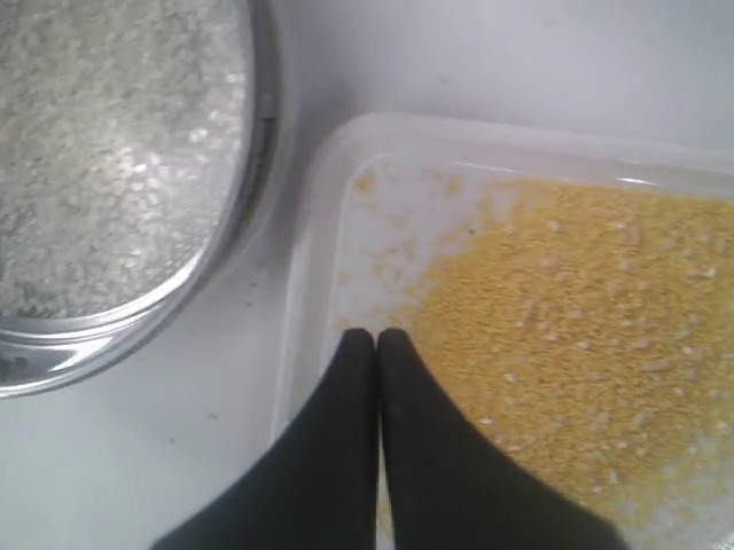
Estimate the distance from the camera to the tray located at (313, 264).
21.6 cm
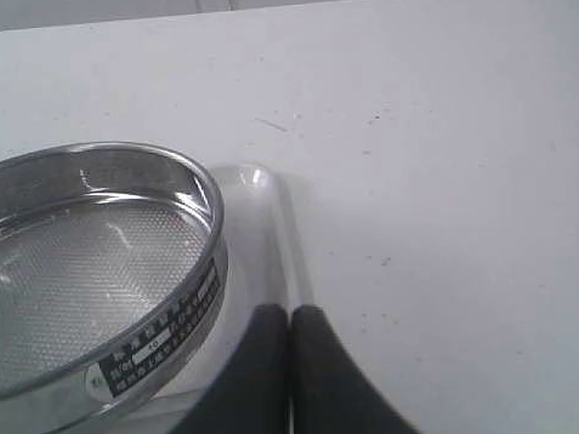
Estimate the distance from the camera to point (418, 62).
54.3 cm
